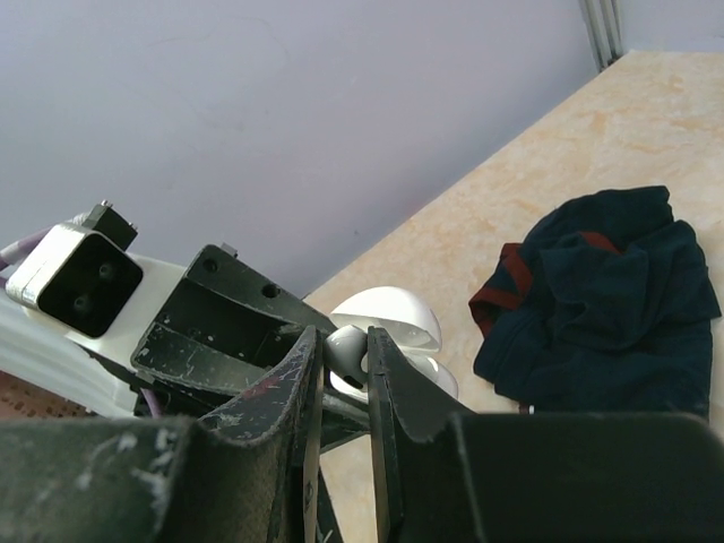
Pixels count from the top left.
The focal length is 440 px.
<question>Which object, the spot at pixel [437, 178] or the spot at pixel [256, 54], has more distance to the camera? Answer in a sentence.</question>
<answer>It would be the spot at pixel [437, 178].</answer>
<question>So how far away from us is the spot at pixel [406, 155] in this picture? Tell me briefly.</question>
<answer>Looks like 72.2cm.</answer>
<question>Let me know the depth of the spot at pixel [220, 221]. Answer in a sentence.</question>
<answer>The spot at pixel [220, 221] sits about 67.5cm away.</answer>
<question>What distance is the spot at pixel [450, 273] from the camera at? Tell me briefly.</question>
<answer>55.9cm, roughly.</answer>
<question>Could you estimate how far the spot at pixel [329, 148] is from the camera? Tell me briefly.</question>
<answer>67.7cm.</answer>
